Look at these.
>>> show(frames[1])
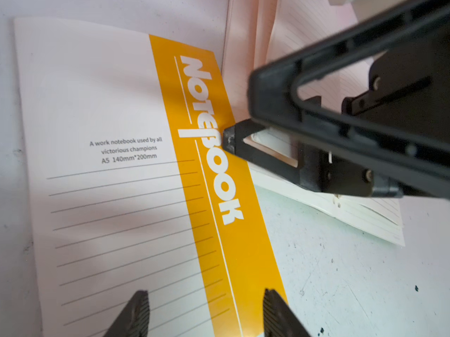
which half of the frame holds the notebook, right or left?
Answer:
left
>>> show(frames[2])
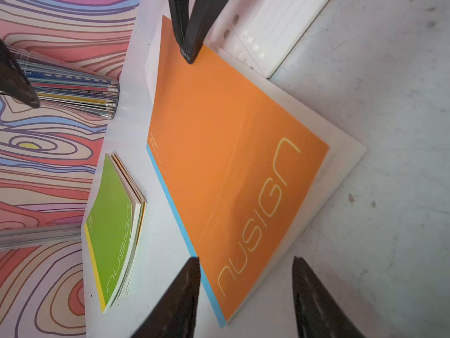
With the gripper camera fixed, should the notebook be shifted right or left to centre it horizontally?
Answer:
right
